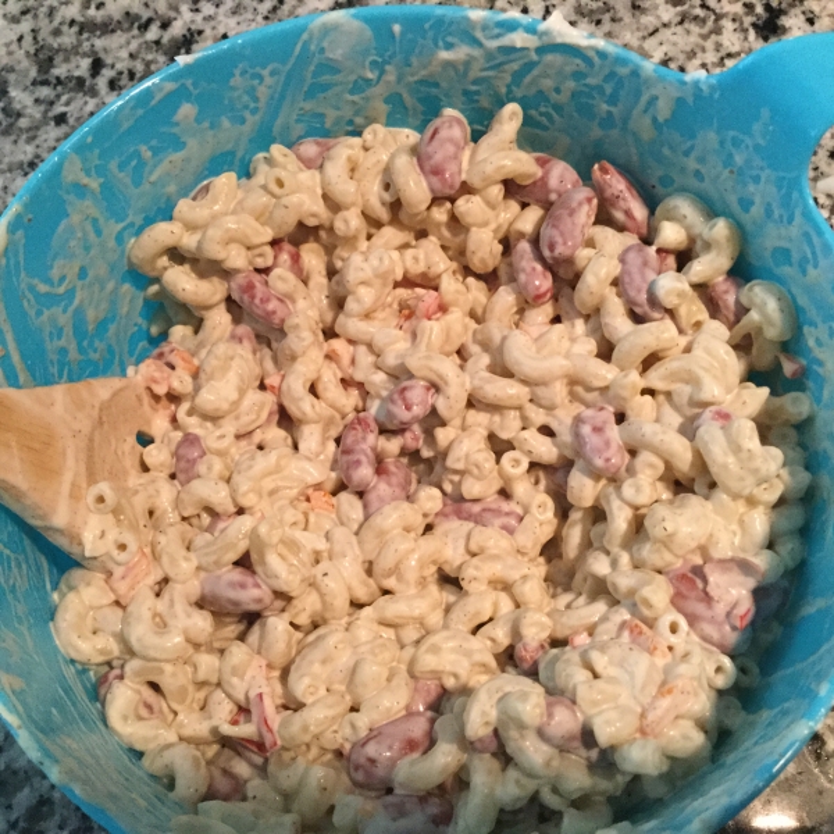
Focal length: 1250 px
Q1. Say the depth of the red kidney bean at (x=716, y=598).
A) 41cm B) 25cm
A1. B)

